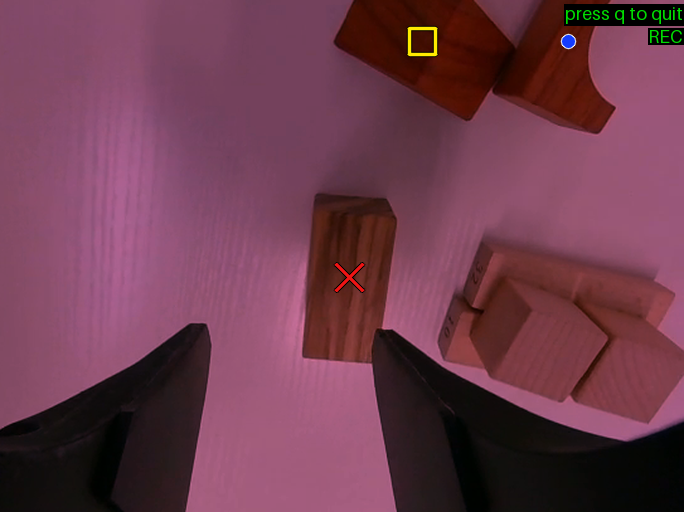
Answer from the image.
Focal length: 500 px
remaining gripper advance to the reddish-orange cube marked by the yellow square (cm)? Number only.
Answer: 7.5
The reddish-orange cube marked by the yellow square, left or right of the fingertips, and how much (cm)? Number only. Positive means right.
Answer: 4.4
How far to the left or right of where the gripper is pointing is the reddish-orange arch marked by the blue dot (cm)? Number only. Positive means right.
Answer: 8.6
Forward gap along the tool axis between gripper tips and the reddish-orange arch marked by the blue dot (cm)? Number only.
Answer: 6.7
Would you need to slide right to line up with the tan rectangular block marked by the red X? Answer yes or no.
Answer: Yes.
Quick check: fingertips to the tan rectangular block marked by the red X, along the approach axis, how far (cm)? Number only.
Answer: 3.5
